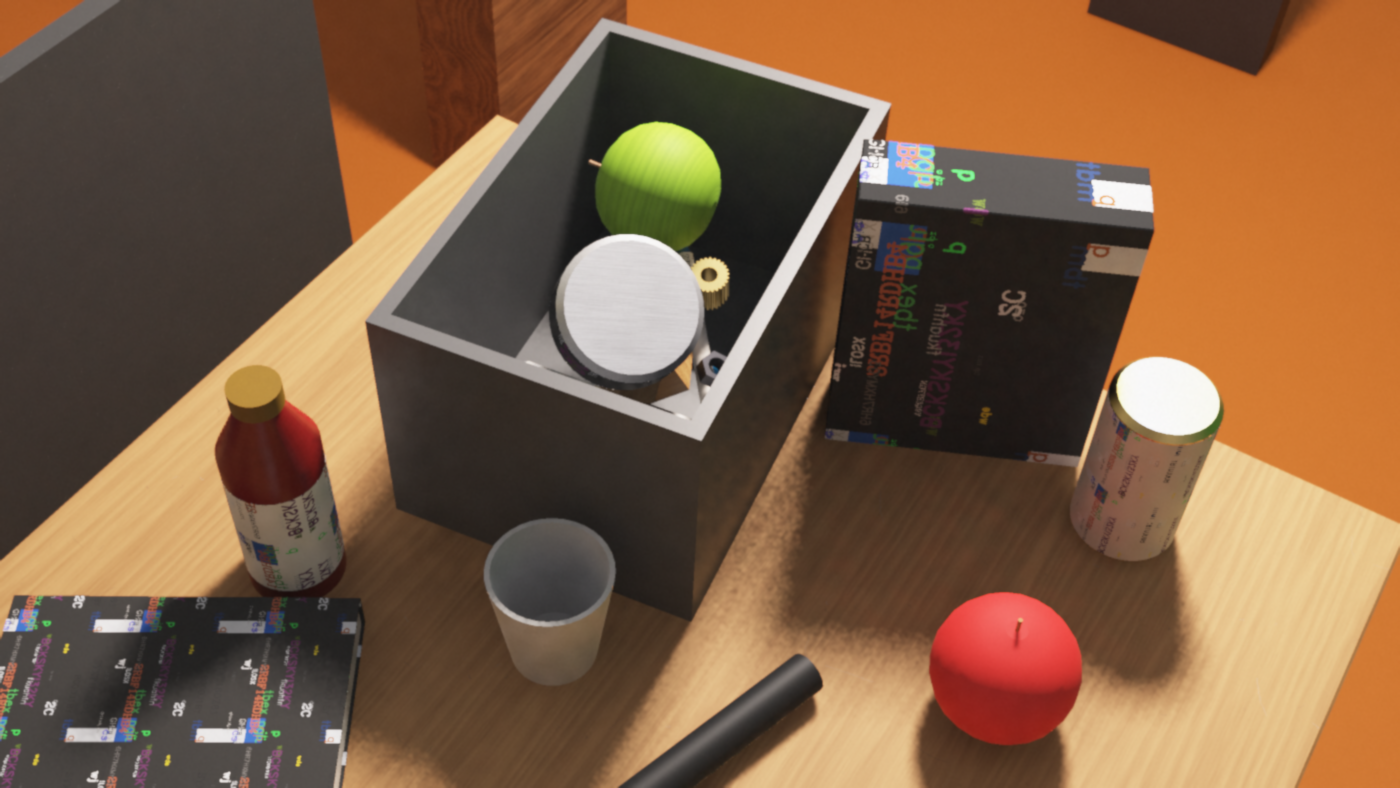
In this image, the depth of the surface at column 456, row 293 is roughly 100.7cm.
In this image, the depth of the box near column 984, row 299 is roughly 99.1cm.
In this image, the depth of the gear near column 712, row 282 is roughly 104.1cm.
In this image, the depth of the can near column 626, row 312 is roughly 95.1cm.
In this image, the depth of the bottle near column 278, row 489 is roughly 92.4cm.
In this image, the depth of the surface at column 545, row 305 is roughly 115.8cm.
